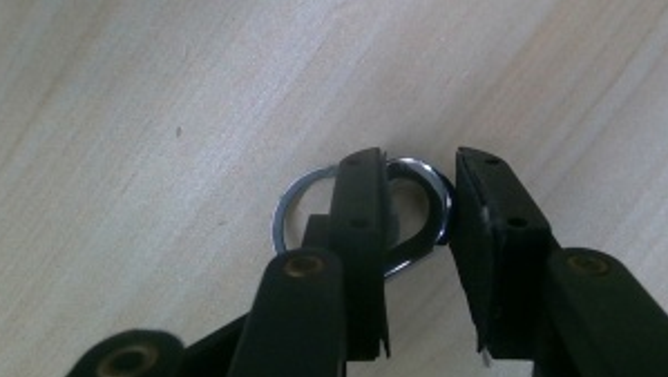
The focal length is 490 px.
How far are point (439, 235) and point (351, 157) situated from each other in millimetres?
24

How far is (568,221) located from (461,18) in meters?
0.06

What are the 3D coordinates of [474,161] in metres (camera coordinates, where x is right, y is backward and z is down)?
(0.026, -0.089, -0.005)

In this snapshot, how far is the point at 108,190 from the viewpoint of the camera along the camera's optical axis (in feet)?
0.41

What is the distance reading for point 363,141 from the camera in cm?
11.6

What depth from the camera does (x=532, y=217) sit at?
0.07 metres

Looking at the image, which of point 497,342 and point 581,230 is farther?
point 581,230

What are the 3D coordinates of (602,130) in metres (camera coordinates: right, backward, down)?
(0.065, -0.111, -0.014)

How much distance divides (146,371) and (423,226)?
0.197 ft

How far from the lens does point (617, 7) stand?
4.18 inches

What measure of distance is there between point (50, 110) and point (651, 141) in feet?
0.48

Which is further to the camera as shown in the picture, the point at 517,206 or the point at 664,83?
the point at 664,83

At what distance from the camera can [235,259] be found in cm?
12.4

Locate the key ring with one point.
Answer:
(392, 210)

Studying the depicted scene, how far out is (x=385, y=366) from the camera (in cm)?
12.5

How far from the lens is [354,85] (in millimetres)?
114

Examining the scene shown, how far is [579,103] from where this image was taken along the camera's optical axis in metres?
0.11
